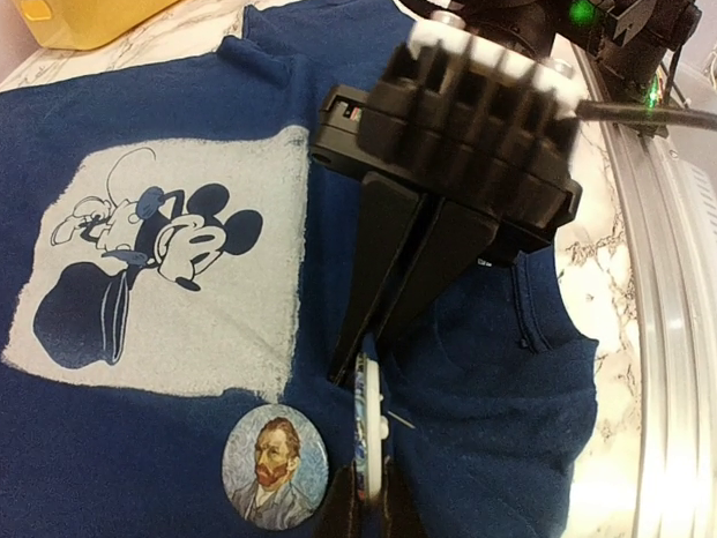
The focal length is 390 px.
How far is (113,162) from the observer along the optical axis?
0.235 m

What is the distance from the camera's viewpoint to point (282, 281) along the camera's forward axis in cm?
18.8

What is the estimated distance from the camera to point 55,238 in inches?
7.90

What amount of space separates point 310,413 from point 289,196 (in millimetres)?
121

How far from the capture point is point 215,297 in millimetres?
184

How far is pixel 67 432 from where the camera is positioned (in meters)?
0.143

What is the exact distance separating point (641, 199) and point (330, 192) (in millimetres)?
229

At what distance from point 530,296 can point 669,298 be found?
115mm

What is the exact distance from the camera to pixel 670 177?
25.5 cm

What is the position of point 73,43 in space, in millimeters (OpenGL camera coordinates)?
(-337, 268, -322)

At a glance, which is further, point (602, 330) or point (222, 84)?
point (222, 84)

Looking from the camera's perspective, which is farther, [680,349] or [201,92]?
[201,92]

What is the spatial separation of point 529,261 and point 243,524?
0.596 ft

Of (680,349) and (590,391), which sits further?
(680,349)

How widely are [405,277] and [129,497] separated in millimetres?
149

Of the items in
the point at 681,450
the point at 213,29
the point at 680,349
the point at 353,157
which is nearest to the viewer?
the point at 353,157

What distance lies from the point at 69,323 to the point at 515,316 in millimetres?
233

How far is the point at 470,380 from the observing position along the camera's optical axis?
0.156 m

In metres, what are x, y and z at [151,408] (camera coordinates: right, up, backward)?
(-0.094, -0.062, -0.152)

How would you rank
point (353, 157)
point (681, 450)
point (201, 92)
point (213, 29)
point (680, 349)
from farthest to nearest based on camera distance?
point (213, 29)
point (201, 92)
point (680, 349)
point (681, 450)
point (353, 157)

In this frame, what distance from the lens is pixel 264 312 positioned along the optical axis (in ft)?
0.591

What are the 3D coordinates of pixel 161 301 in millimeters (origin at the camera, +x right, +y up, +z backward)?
(-101, -16, -181)

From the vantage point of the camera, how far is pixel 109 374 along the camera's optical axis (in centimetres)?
16.0
